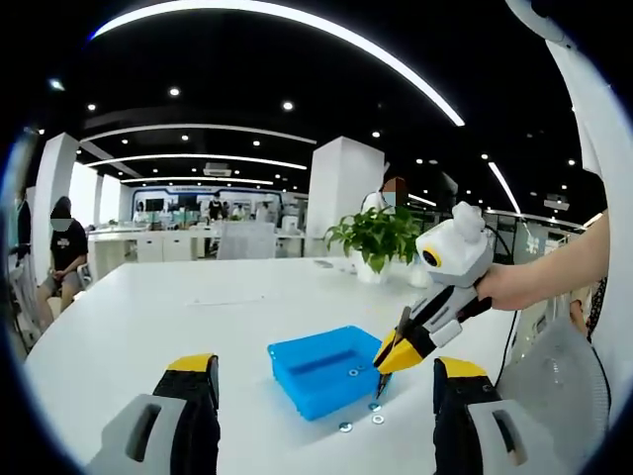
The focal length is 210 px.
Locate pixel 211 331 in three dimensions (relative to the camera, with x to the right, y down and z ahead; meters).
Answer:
(-0.248, 0.157, 0.372)

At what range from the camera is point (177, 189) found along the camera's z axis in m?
4.143

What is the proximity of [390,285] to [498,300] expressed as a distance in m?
0.663

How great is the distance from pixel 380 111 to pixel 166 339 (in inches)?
129.12

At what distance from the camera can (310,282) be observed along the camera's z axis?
0.795m

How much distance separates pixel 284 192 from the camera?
5135 millimetres

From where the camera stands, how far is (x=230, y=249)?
5.169ft

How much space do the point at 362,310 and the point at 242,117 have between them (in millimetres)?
3579

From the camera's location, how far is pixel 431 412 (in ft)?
0.675

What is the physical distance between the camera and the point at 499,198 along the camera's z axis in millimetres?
4039

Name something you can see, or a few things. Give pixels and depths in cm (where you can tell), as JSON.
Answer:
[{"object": "blue container", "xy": [302, 391]}, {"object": "table", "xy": [345, 427], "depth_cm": 19.4}]

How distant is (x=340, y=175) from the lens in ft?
10.428

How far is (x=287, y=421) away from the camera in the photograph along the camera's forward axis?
196 mm

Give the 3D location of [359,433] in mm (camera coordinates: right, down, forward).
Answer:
(37, 213, 182)

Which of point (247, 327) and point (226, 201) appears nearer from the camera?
point (247, 327)

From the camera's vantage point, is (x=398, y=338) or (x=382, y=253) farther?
(x=382, y=253)

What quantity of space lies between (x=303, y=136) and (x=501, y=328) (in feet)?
13.220

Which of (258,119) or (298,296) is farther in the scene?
(258,119)
